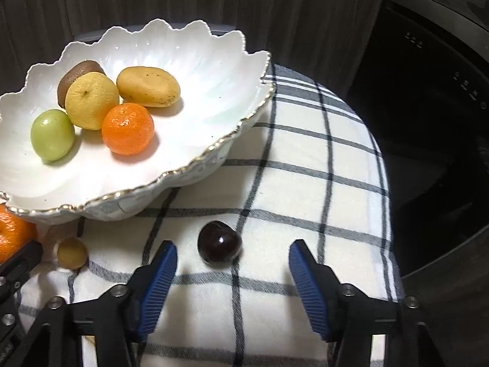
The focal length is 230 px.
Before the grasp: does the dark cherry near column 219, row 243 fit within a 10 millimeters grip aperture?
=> No.
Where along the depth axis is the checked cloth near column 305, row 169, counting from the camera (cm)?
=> 20.4
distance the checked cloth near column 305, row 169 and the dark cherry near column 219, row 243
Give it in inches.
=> 4.4
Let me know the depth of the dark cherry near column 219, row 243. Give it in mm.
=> 137
